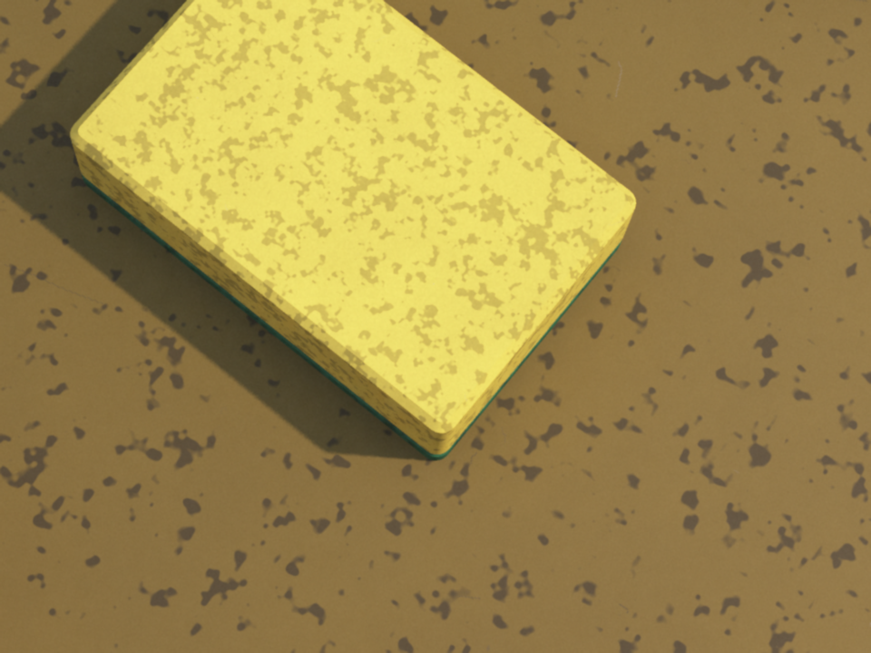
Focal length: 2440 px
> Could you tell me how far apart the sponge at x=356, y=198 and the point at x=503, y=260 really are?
3.6 cm
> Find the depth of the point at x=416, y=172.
55.6 cm
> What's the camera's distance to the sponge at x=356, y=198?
55.3 cm
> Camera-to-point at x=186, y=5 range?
56.4 cm
